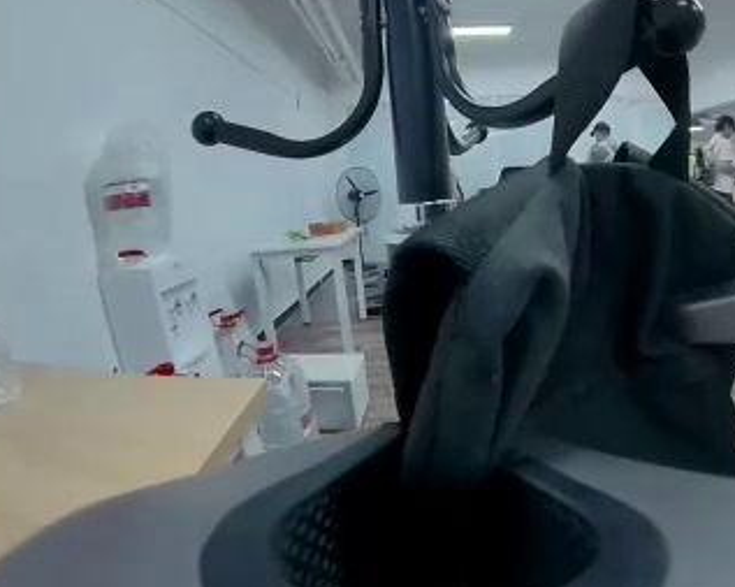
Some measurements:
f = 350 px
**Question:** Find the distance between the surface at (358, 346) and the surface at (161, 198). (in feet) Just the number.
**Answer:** 5.0

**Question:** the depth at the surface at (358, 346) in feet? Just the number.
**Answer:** 7.8

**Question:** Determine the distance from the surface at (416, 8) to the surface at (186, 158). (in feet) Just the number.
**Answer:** 6.5

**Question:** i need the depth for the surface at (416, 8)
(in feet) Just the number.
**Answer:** 0.5

